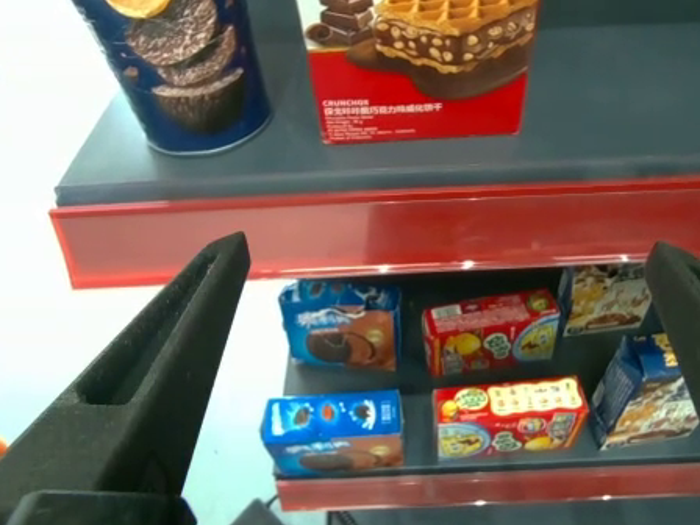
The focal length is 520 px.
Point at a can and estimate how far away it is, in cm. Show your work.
Location: (175, 41)
Edge pixels: (119, 80), (254, 49)
Size in the image = sqrt((254 - 119)^2 + (80 - 49)^2) = 139 px
Real size: about 6.1 cm
Depth = focal length * real size / size in the image = 520 * 6.1 / 139 = 22.8 cm
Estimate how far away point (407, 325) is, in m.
0.649
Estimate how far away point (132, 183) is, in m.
0.240
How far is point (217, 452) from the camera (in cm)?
109.4
